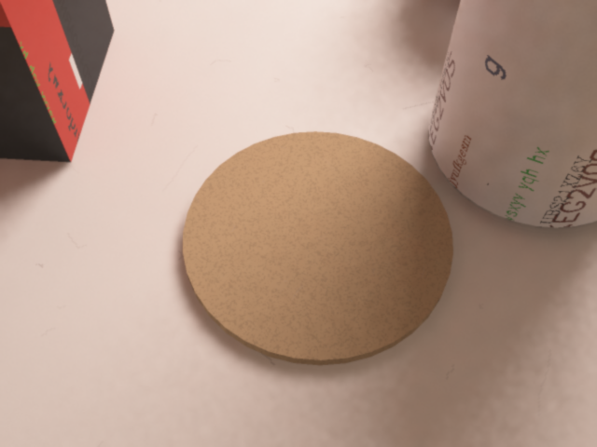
Let me check the distance from the coaster at (x=317, y=248) to the point at (x=552, y=170). I need it in cm. A rough figure will do. Digits only.

7

How much distance separates the camera from the point at (x=254, y=221)? I need it in cm. A rough figure will do. Digits only.

21

distance from camera to the point at (x=552, y=170)? I need it in cm. A rough figure will do. Digits only.

19

i need the depth for the coaster at (x=317, y=248)
I need it in cm. A rough figure will do. Digits only.

21

What's the camera depth reading for the point at (x=590, y=20)? I need it in cm. A rough figure will do. Digits only.

15

